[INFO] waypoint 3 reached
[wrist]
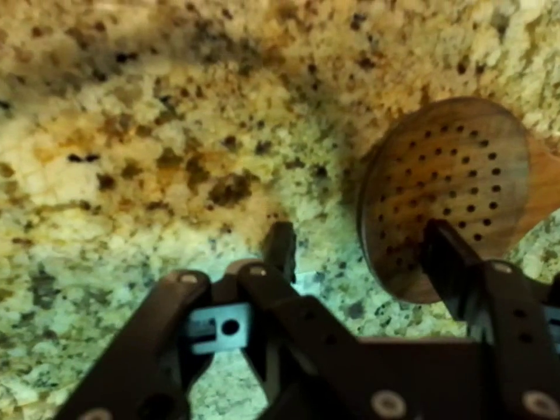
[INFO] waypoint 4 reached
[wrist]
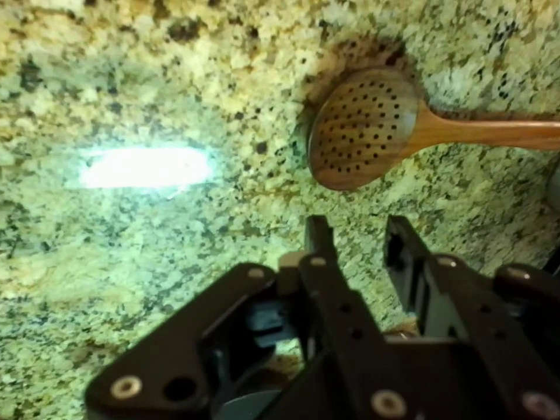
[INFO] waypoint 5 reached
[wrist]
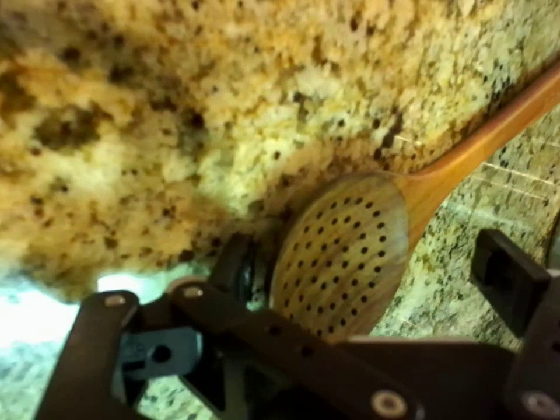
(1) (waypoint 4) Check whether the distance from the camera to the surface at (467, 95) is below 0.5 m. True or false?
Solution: True
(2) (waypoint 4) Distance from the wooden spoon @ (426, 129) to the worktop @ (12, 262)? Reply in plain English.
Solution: Straight-line distance, the worktop @ (12, 262) to the wooden spoon @ (426, 129): 0.263 m.
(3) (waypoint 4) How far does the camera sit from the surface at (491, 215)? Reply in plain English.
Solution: The surface at (491, 215) sits 0.404 m from the camera.
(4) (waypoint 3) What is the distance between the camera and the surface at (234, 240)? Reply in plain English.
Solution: Seen from the camera, the surface at (234, 240) lies at a depth of 0.160 m.
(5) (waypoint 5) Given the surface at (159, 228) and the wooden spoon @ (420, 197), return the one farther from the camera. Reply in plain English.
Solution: Of the surface at (159, 228) and the wooden spoon @ (420, 197), the one with the larger depth is the wooden spoon @ (420, 197).
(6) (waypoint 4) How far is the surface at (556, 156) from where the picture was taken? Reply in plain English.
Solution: Looking through the camera, the surface at (556, 156) is about 0.387 m away.
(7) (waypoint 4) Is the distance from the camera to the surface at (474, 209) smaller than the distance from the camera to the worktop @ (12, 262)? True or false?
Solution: False
